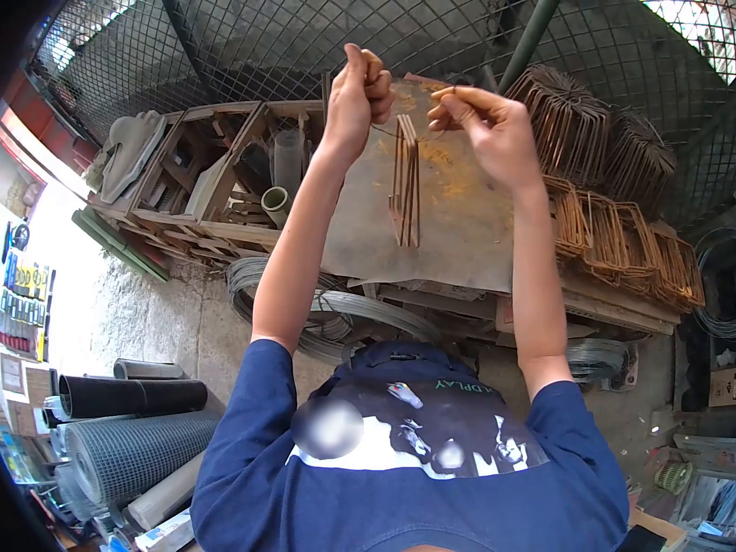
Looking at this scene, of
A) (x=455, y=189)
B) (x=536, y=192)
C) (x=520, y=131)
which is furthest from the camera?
(x=455, y=189)

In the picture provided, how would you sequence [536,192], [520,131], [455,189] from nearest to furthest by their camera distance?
1. [520,131]
2. [536,192]
3. [455,189]

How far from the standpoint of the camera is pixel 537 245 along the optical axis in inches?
9.81

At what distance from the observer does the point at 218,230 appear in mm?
845

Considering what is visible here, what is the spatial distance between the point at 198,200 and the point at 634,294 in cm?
169.6

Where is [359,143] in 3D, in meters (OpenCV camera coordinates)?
(-0.010, -0.132, 0.259)

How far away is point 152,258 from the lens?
61.00 inches

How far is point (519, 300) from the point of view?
31.0cm

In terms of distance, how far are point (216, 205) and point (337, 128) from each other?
0.825 meters

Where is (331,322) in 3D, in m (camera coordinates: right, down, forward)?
(-0.190, 0.236, 1.440)

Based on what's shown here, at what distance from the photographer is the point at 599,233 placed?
0.487 m

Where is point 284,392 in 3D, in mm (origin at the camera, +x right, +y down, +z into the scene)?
(-90, 121, 269)

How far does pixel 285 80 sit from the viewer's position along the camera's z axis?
996 millimetres

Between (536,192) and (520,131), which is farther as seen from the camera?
(536,192)

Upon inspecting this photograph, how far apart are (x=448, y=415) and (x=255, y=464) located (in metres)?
0.208

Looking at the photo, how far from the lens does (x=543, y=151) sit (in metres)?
0.512

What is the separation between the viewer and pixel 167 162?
1.011 metres

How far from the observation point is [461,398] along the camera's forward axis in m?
0.312

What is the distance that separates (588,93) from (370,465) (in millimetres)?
835

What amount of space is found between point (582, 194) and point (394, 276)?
0.477 metres

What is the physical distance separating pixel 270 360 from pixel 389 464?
168 millimetres

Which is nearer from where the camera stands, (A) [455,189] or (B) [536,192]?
(B) [536,192]
